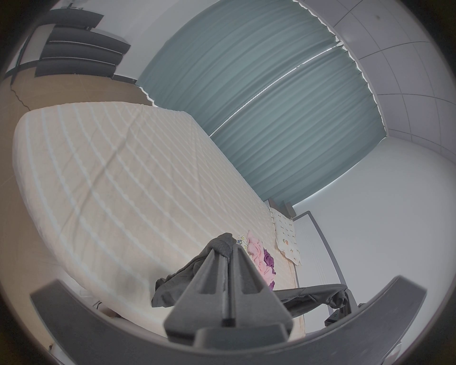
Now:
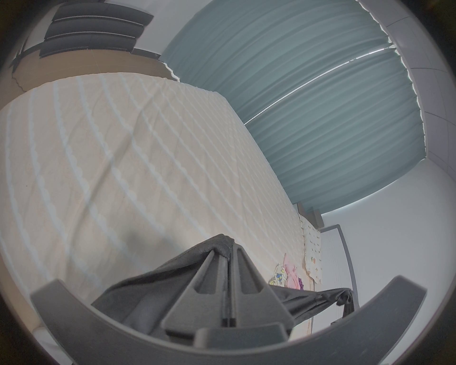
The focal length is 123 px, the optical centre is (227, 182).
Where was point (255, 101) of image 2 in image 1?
[218, 115]
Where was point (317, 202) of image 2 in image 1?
[287, 196]
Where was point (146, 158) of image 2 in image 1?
[134, 151]
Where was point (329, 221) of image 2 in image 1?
[300, 210]
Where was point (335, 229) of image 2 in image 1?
[306, 215]
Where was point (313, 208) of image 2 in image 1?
[284, 202]
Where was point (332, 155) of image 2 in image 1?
[290, 151]
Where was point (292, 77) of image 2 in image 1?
[246, 92]
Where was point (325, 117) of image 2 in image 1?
[278, 120]
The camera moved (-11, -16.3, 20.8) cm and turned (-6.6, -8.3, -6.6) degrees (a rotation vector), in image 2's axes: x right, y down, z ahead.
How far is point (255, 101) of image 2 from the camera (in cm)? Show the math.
Match in image 1: (218, 115)
Lens distortion: too large to triangulate
Depth ≈ 120.1 cm
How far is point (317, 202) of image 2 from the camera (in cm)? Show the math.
Match in image 1: (287, 196)
Lens distortion: too large to triangulate
Depth ≈ 155.1 cm
